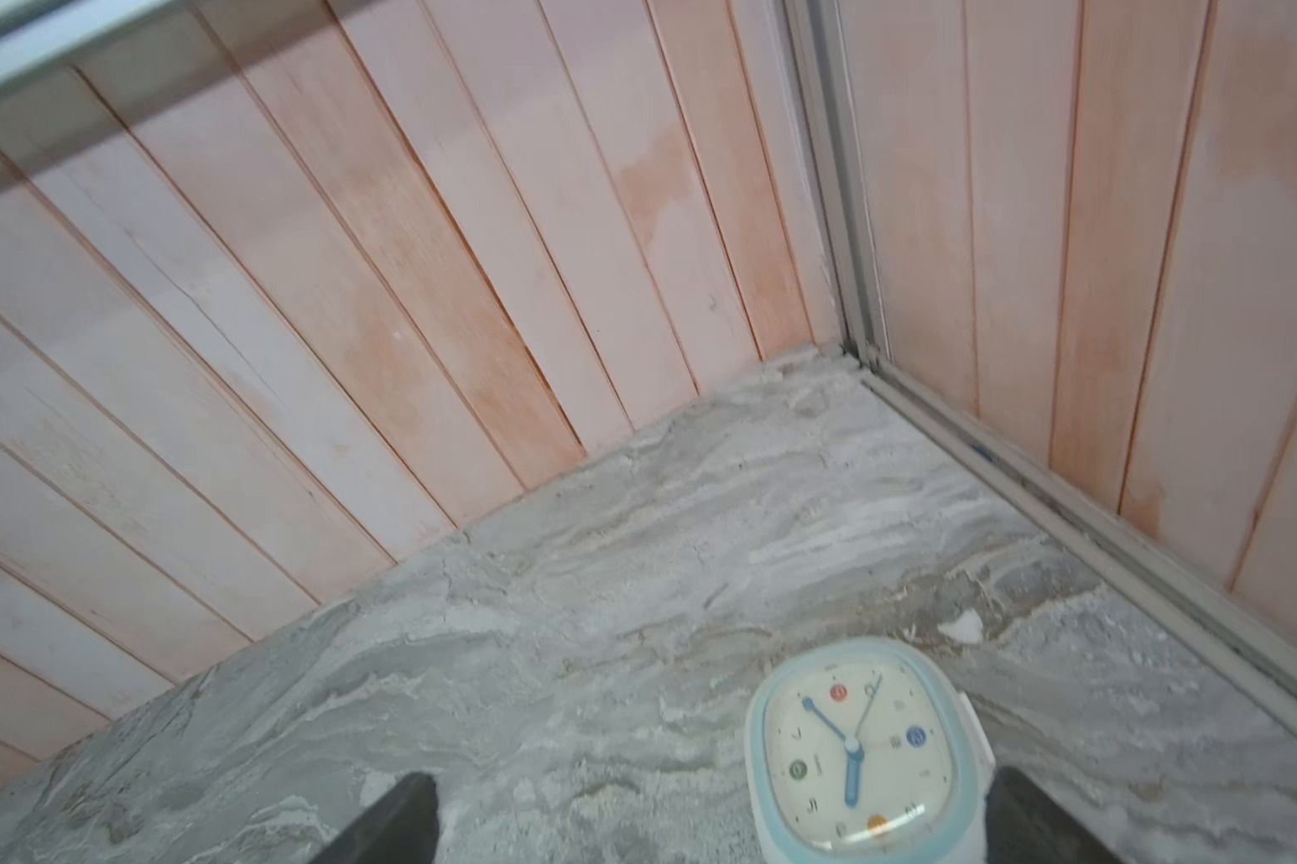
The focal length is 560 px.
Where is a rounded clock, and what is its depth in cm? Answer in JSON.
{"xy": [867, 781], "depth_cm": 22.1}
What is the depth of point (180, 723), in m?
0.463
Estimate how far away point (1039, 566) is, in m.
0.299
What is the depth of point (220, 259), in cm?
38.5
